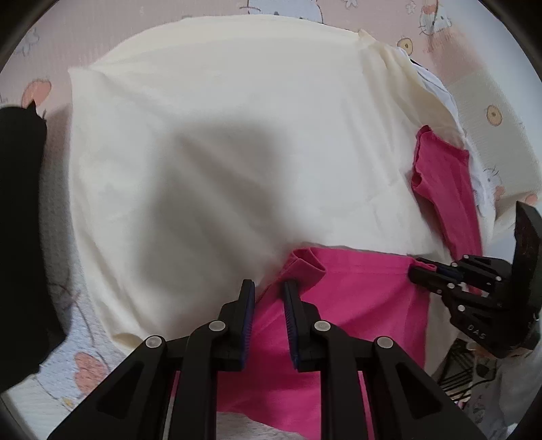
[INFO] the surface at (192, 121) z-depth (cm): 13.1
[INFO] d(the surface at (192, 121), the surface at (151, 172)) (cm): 5.1
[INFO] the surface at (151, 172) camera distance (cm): 11.3
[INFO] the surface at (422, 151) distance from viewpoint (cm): 22.3
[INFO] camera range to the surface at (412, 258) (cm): 16.4
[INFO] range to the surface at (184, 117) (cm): 13.0
